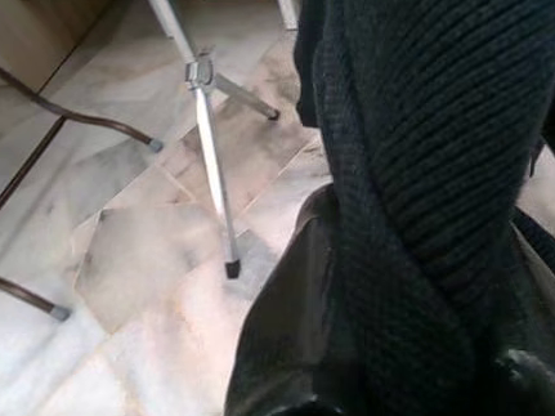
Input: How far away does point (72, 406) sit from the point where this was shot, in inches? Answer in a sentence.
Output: The camera sees point (72, 406) at a depth of 35.0 in.
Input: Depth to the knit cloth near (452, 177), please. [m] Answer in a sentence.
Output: In camera coordinates, the knit cloth near (452, 177) has a depth of 0.054 m.
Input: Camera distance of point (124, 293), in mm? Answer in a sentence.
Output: In camera coordinates, point (124, 293) has a depth of 1019 mm.
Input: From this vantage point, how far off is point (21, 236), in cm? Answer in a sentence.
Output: The estimated depth of point (21, 236) from the camera is 120.4 cm.
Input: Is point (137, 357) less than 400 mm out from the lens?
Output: no
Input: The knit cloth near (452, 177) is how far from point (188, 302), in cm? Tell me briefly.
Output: Straight-line distance, point (188, 302) to the knit cloth near (452, 177): 94.4 cm.
